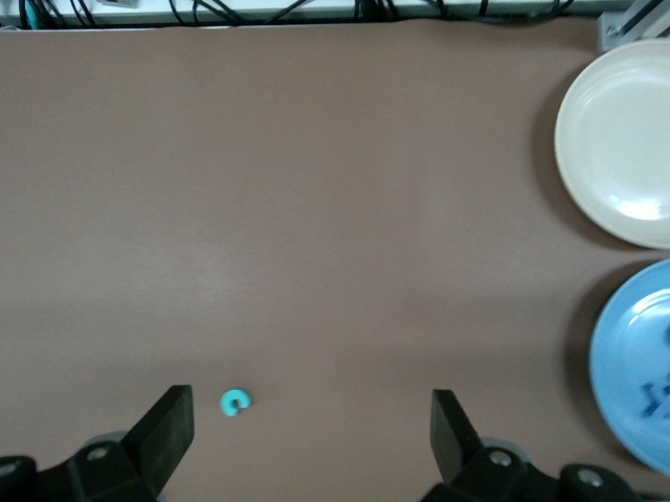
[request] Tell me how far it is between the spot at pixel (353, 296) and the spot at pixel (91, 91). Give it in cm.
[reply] 34.3 cm
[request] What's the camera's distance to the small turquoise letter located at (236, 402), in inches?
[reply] 15.2 in
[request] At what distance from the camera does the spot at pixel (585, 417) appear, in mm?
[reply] 379 mm
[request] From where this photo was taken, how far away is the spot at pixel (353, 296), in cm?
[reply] 39.3 cm
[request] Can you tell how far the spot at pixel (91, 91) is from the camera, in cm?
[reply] 41.7 cm
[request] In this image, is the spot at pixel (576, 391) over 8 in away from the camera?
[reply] Yes
